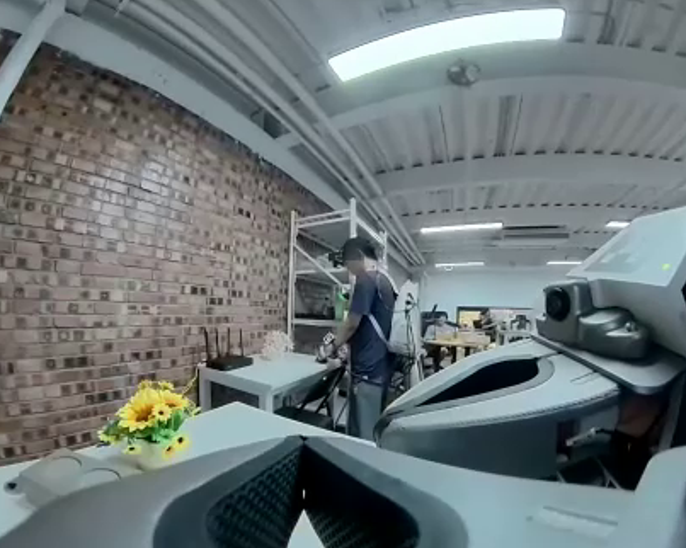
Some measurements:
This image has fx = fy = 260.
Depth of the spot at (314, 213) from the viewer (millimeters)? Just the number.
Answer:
2769
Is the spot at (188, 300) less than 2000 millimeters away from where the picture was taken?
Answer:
yes
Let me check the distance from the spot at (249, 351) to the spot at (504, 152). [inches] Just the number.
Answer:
138.9
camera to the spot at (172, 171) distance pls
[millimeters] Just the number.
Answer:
1270
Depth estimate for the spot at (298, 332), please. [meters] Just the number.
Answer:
2.312
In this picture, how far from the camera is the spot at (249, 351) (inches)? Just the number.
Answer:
68.6
